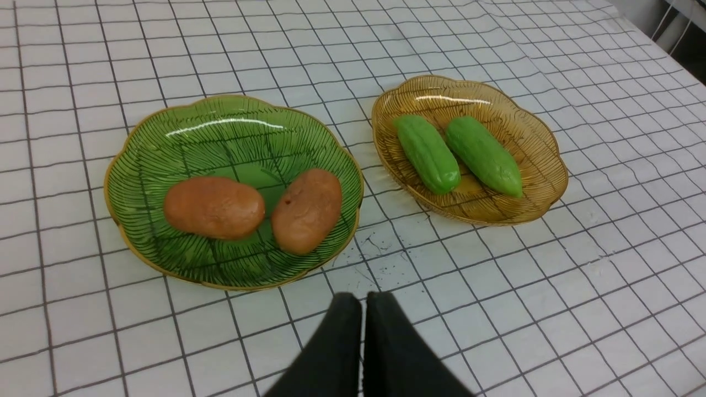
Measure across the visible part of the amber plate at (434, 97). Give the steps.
Real span: about 24.5 cm
Opposite edges: (384, 93), (547, 209)
Apparent span = sqrt((547 - 384)^2 + (209 - 93)^2) = 200 px
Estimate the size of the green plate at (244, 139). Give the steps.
Real span: about 24.5 cm
Opposite edges: (112, 162), (356, 223)
Apparent span = sqrt((356 - 112)^2 + (223 - 162)^2) = 252 px
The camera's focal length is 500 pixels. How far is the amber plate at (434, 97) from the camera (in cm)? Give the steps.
Distance = focal length * real span / apparent span = 500 * 24.5 / 200 = 61.2 cm
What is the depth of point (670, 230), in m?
0.65
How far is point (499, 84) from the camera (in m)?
0.77
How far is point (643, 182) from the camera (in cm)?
69.4
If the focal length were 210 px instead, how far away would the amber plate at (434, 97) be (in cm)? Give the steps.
Distance = focal length * real span / apparent span = 210 * 24.5 / 200 = 25.7 cm
